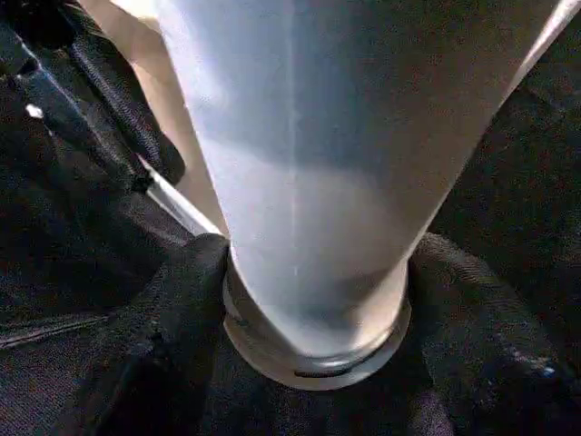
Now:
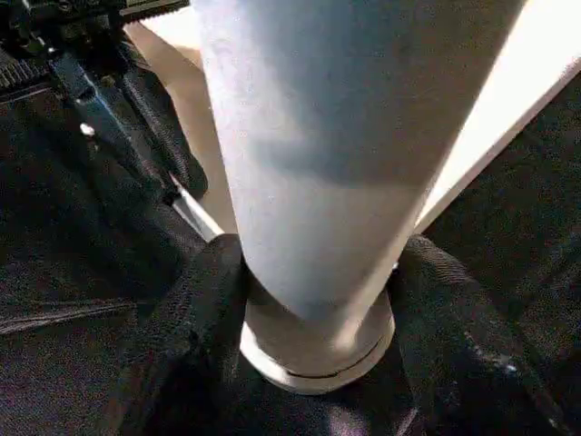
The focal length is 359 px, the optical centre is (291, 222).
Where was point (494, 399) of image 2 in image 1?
on the gripper
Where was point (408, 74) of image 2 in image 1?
on the gripper
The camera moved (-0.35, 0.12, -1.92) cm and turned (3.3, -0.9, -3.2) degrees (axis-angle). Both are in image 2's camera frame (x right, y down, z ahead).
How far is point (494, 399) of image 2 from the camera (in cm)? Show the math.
Same point in image 1: it moves with the camera, so can't triangulate
Depth: about 6.4 cm
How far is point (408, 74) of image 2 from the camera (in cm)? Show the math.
Same point in image 1: it moves with the camera, so can't triangulate
Depth: about 4.6 cm
